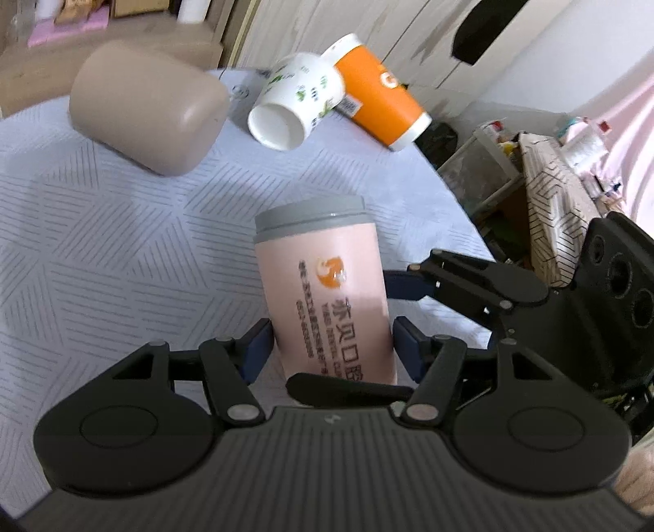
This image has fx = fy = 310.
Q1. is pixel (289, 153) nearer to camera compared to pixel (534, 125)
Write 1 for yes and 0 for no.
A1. 1

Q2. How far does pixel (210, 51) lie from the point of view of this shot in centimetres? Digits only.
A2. 44.8

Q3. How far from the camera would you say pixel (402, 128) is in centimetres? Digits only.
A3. 30.8

